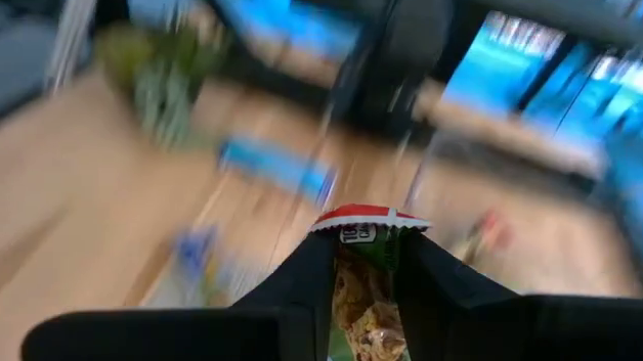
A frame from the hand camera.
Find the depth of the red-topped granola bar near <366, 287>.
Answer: 94 mm
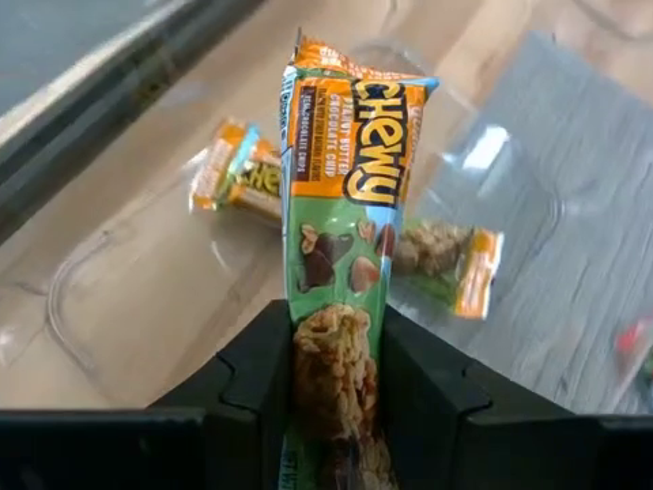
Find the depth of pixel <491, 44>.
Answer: 274 mm
